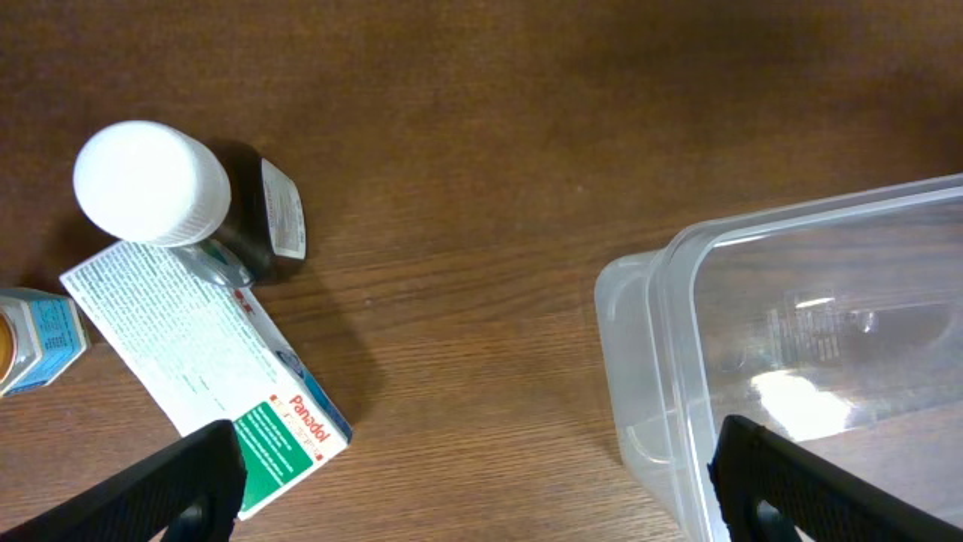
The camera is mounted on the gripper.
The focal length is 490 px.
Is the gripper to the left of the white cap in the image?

No.

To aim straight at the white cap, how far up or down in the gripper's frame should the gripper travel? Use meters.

up: 0.039

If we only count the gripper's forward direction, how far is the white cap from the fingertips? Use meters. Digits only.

0.044

